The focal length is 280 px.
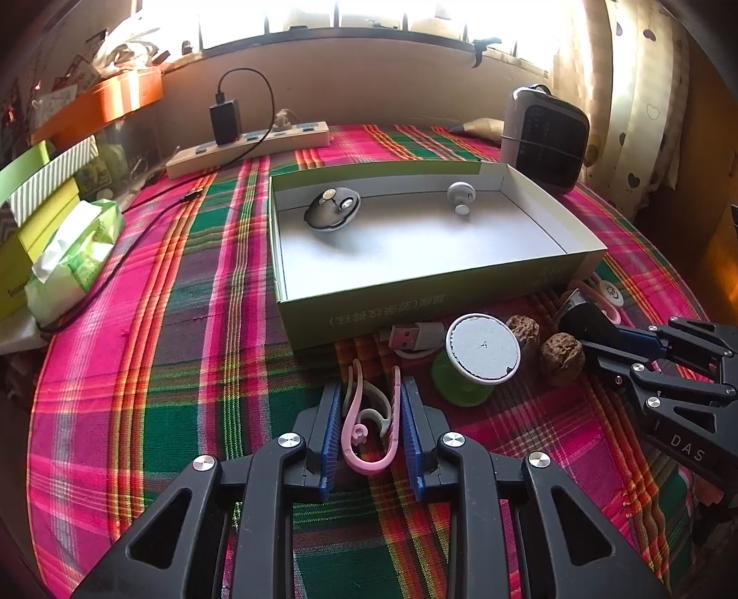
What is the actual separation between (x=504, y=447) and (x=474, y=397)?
29mm

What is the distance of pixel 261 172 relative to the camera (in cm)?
29.5

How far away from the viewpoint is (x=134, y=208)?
26.2 cm

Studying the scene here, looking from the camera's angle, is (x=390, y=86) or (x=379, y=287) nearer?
(x=379, y=287)

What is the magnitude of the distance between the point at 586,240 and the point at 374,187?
191 millimetres

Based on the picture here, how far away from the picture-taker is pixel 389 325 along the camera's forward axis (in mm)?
145

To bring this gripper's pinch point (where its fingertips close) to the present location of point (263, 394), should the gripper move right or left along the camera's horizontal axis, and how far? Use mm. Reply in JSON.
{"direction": "left", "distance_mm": 50}

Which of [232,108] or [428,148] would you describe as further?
[428,148]

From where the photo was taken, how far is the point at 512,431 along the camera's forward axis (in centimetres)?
11.5

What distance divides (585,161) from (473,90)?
0.291m

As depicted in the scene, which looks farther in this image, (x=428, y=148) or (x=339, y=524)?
(x=428, y=148)

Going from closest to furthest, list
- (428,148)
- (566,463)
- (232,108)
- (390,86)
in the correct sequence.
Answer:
(566,463)
(232,108)
(428,148)
(390,86)

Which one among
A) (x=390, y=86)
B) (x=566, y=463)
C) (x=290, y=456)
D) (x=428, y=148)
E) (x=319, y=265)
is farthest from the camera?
(x=390, y=86)

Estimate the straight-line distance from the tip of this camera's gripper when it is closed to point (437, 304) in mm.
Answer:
55

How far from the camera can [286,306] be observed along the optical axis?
0.374 feet

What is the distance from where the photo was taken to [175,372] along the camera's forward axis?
0.421 feet

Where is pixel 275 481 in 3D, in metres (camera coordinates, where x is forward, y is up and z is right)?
(0.060, -0.042, -0.024)

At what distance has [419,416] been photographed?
0.090 m

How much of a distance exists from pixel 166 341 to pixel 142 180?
0.415m

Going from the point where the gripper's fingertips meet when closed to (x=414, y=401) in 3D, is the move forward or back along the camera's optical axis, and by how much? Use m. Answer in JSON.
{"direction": "back", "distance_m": 0.032}

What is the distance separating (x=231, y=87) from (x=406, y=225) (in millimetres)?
505

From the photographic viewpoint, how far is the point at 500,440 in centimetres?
11.3

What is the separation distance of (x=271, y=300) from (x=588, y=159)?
600 mm

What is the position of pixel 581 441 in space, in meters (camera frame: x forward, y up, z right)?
(0.108, -0.067, 0.112)

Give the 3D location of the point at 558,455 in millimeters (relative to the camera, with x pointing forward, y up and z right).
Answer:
(105, -70, 93)

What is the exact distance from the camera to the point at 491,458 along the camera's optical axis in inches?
2.67

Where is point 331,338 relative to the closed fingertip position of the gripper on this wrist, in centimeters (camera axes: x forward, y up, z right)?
(0.8, 2.2, -1.8)
